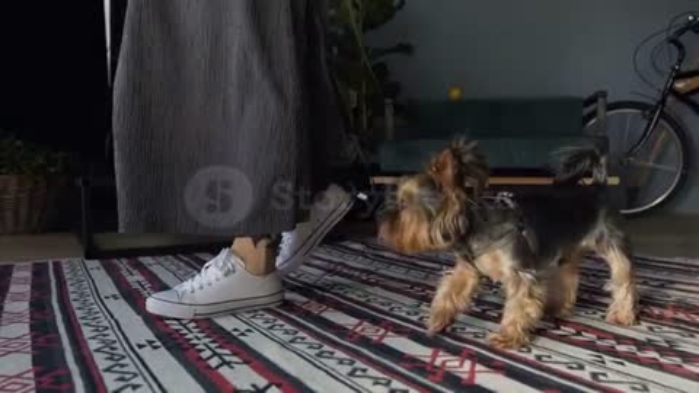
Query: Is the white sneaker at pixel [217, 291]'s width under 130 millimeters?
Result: Yes
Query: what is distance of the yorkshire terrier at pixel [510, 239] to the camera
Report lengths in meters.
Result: I'd say 1.755 meters.
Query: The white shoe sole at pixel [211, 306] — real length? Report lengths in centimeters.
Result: Roughly 24.3 centimeters at its longest.
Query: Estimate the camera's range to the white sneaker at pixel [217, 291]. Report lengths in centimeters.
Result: 189.0 centimeters.
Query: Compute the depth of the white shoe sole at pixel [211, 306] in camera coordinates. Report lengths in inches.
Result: 74.1 inches or so.
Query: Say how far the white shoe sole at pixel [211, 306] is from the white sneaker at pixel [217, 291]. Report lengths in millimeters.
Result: Roughly 28 millimeters.
